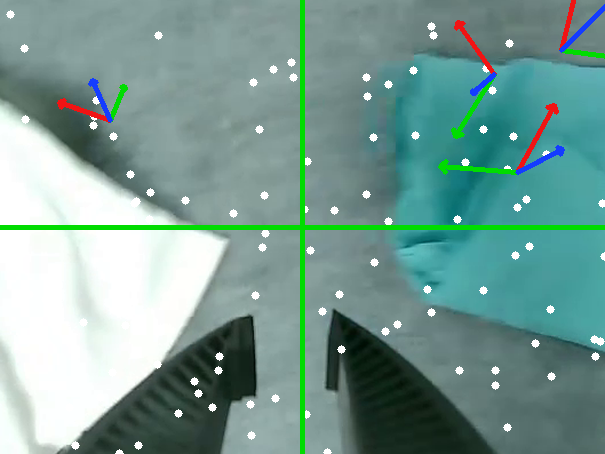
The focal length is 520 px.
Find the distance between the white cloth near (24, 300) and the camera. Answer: 0.239 m
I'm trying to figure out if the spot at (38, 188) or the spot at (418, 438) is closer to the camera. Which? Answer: The spot at (418, 438)
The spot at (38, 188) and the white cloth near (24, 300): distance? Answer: 0.053 m
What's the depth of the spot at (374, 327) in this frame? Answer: 0.263 m
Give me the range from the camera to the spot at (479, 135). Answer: 0.239 m
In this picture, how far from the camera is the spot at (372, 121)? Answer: 0.266 m
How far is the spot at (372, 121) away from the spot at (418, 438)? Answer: 0.200 m
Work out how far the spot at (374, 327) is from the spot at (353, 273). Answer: 0.029 m
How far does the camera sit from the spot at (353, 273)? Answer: 0.265 m
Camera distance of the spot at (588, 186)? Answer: 0.239 m
